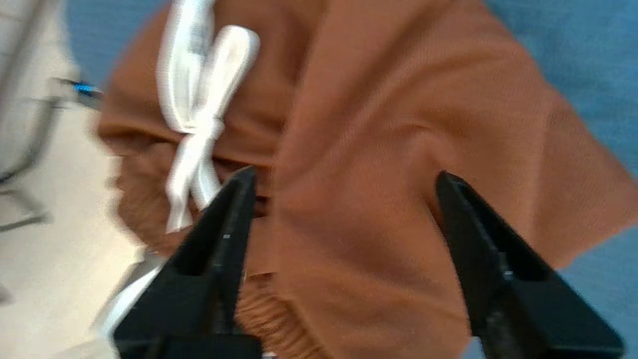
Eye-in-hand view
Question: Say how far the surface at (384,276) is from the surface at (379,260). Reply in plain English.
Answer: In the real scene, the surface at (384,276) and the surface at (379,260) are separated by 0.8 centimetres, point to point.

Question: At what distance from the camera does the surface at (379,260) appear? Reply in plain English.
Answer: The surface at (379,260) sits 15.5 centimetres from the camera.

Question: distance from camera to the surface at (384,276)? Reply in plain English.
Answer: From the lens, the surface at (384,276) is about 15.5 centimetres away.

